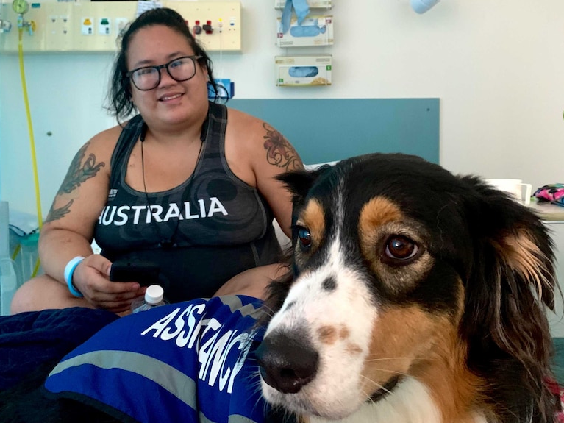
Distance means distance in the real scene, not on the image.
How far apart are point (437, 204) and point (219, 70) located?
2.41 metres

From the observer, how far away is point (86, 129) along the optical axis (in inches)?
126

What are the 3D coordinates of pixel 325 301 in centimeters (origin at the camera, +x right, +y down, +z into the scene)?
(7, 15, 84)

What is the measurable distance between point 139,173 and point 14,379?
970mm

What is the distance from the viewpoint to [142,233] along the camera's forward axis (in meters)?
1.75

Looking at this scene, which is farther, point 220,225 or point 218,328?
point 220,225

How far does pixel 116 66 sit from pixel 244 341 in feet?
4.54

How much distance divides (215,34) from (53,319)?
2.21m

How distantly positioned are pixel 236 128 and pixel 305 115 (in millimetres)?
1217

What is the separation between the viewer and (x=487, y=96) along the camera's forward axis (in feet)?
9.85

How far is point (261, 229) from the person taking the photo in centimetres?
183

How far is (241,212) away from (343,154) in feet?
4.73

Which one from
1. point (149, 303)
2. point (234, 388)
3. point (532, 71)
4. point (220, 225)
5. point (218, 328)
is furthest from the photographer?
point (532, 71)

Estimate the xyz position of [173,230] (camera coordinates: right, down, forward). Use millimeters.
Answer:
(-382, 67, 1740)

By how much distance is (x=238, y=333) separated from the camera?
3.68ft

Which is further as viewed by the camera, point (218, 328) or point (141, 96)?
point (141, 96)

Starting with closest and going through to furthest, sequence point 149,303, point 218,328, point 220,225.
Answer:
point 218,328 < point 149,303 < point 220,225

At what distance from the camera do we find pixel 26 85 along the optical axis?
10.3 feet

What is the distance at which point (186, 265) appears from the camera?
1756 millimetres

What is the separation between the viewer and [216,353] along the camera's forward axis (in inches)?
41.9

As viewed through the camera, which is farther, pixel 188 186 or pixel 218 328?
pixel 188 186

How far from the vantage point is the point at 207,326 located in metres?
1.15

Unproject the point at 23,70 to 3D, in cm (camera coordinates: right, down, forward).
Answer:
(-160, -87, 308)
